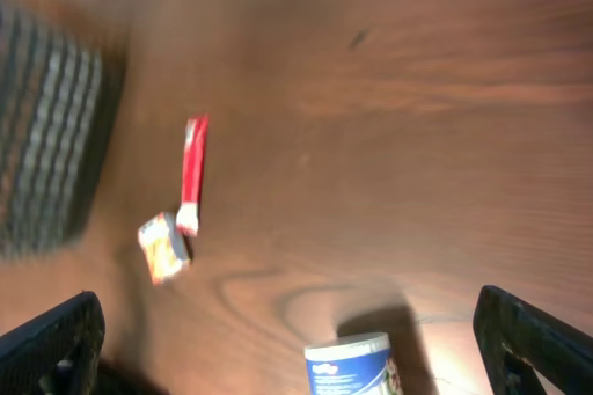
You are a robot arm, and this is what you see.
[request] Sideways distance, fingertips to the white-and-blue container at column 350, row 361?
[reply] right 5cm
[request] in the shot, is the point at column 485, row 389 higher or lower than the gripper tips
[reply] lower
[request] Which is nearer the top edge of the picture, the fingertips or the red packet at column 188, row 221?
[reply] the red packet at column 188, row 221
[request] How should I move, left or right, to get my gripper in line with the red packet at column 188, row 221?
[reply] left
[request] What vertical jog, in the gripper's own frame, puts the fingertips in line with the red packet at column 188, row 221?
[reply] down 18cm
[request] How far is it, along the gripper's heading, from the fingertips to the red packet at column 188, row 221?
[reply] 37cm
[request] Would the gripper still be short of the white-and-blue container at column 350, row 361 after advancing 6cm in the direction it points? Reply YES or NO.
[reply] YES
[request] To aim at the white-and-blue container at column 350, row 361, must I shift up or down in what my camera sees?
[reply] down
